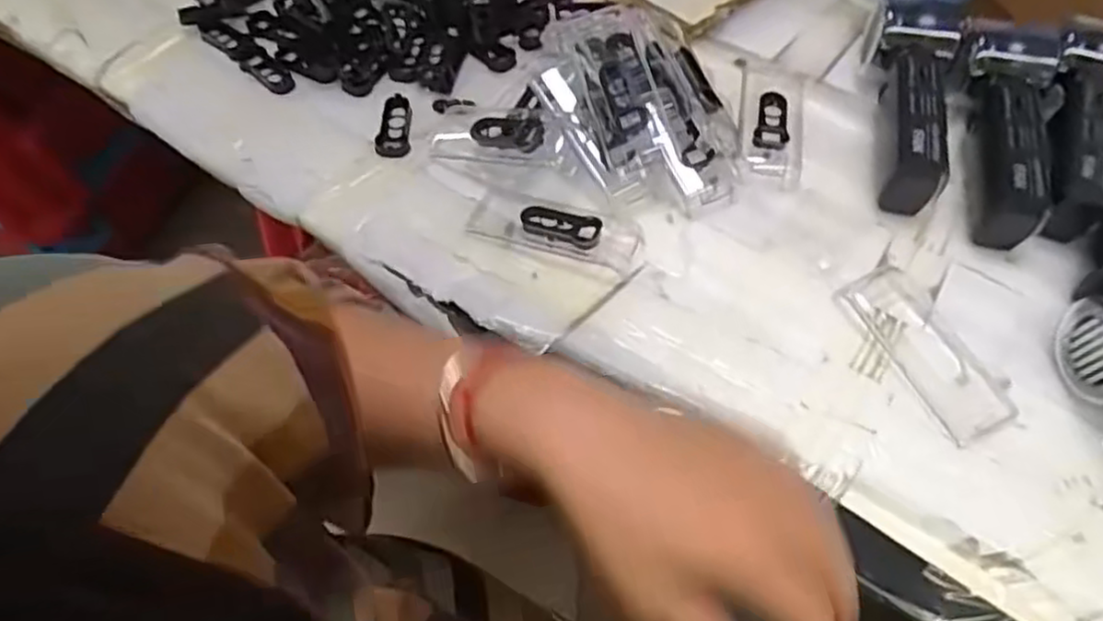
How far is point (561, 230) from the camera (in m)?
0.420
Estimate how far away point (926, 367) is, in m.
0.389
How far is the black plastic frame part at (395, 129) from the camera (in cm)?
47.1
